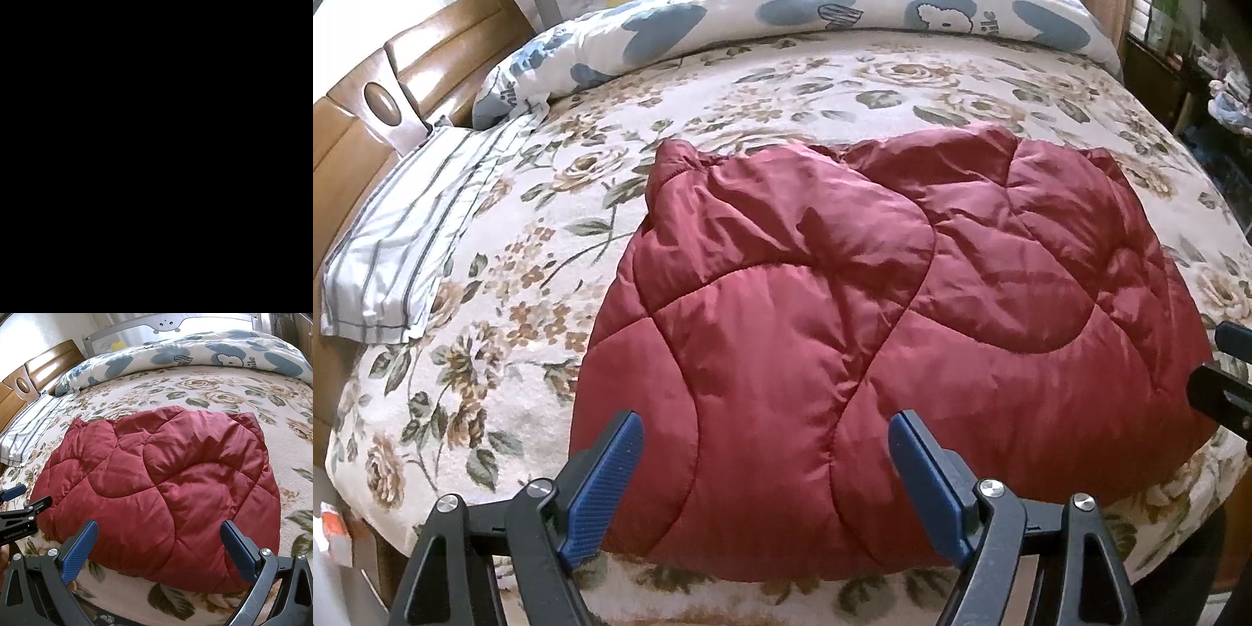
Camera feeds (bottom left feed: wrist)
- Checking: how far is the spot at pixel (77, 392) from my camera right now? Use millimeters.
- 891 millimeters
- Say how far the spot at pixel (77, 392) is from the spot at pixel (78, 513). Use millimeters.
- 1069 millimeters
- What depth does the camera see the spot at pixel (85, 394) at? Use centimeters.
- 83.0 centimeters
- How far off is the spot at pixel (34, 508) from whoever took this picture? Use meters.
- 0.140 meters
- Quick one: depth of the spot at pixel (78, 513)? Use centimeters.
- 18.5 centimeters
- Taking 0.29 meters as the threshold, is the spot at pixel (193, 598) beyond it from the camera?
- no
